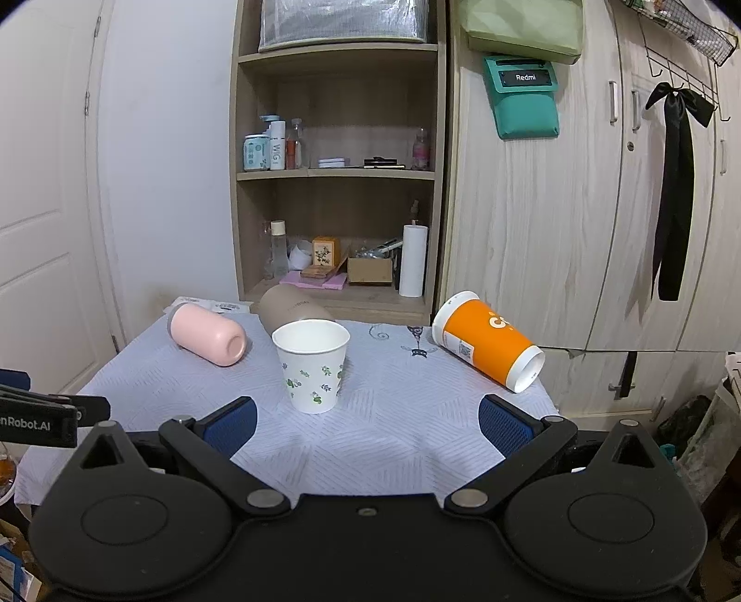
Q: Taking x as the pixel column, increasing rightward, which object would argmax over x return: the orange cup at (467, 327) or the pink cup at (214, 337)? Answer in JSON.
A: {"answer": "the orange cup"}
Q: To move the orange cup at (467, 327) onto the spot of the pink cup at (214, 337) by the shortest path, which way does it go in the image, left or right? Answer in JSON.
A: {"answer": "left"}
